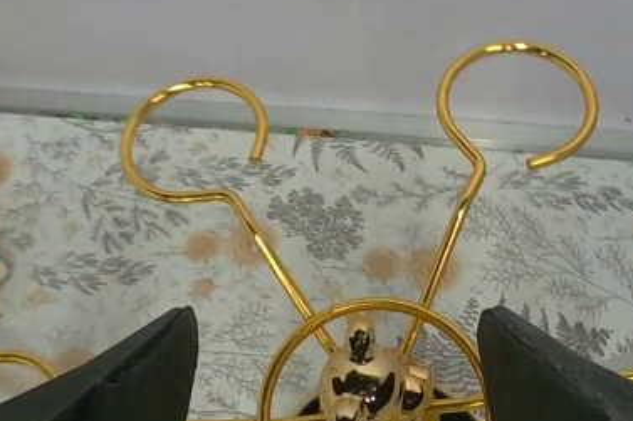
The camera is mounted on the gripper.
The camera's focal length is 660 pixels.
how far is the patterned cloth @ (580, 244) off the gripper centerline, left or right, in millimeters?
right: 186 mm
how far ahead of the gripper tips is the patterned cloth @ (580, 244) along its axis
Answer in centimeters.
~24.5 cm
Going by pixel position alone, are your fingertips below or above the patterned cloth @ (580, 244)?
below
